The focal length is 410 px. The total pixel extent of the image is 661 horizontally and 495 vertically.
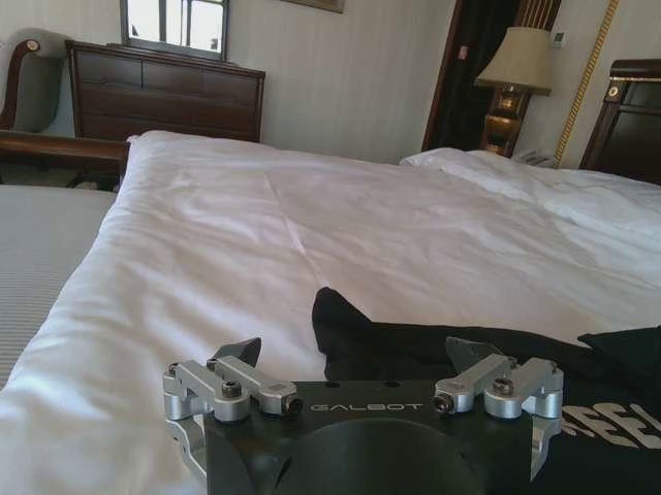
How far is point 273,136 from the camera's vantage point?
3360 mm

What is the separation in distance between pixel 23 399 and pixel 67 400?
3.8cm

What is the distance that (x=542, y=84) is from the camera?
2.243 meters

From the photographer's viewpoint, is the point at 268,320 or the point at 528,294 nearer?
the point at 268,320

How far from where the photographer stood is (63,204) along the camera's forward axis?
3.683 ft

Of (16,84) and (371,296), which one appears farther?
(16,84)

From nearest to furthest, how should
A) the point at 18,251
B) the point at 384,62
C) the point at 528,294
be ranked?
the point at 528,294 < the point at 18,251 < the point at 384,62

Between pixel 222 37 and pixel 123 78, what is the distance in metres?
0.823

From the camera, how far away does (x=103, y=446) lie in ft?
0.882

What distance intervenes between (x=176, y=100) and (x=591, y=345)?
2.762 m

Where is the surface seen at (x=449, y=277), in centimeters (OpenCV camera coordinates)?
(18.0, 3.9, 62.7)

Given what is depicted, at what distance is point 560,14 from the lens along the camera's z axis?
7.747 feet

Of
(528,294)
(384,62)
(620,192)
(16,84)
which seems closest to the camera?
(528,294)

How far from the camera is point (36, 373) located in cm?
33.3

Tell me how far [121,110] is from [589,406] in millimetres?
2882

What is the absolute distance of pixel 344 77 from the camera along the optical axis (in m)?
3.342

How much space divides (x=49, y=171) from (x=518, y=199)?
2910 mm

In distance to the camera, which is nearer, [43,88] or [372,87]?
[43,88]

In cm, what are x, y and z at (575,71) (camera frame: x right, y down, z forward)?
(135.4, -101.2, 225.2)

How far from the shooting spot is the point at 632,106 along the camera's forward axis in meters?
1.921

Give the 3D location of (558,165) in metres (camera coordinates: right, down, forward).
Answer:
(1.281, -0.498, 2.301)

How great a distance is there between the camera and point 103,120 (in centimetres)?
254.3

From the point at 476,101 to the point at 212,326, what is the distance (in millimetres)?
3623
